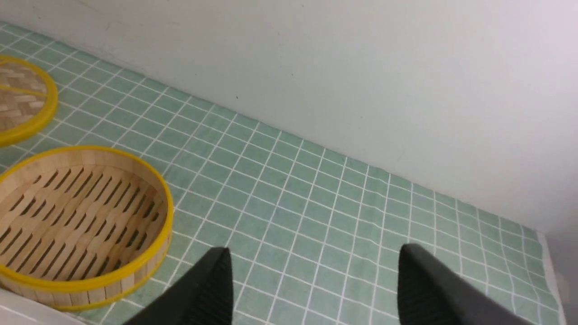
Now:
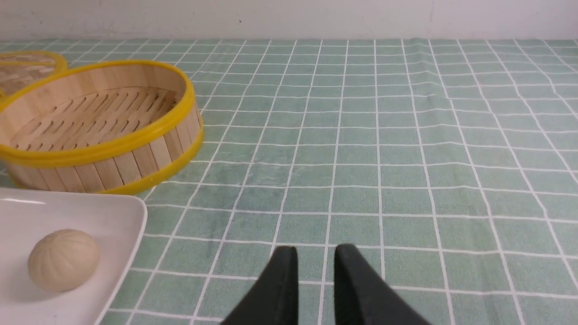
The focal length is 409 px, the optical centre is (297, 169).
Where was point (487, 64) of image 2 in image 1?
[423, 227]
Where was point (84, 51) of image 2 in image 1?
[77, 73]
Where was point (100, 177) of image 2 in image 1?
[71, 299]
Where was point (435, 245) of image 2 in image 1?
out of view
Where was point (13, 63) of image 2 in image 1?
[4, 88]
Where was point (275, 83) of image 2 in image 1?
[247, 191]
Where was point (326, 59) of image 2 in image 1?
[299, 171]
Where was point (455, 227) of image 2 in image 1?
out of view
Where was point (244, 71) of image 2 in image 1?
[224, 163]
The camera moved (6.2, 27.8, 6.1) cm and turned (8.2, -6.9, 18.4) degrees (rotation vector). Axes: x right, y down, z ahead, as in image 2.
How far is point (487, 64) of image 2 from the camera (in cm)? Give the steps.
In image 1: (423, 227)
Lens distortion: small
Corrected for the turn = (423, 227) rotated by (-8.2, 6.9, -18.4) degrees = (505, 237)
Parallax in y = 237 − 64 = 173 px
Pixels from centre = 237 − 169 = 68 px
Depth = (focal length × move down − pixels from centre × move ahead) ÷ parallax = (409 × 27.8 − 68 × 6.1) ÷ 173 = (11370.2 − 414.8) ÷ 173 = 10955.4 ÷ 173 = 63.3 cm
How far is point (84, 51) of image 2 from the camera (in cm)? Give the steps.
In image 1: (77, 73)
Lens distortion: small
Corrected for the turn = (77, 73) rotated by (-8.2, 6.9, -18.4) degrees = (130, 197)
Parallax in y = 197 − 51 = 146 px
Pixels from centre = 197 − 169 = 28 px
Depth = (focal length × move down − pixels from centre × move ahead) ÷ parallax = (409 × 27.8 − 28 × 6.1) ÷ 146 = (11370.2 − 170.8) ÷ 146 = 11199.4 ÷ 146 = 76.7 cm
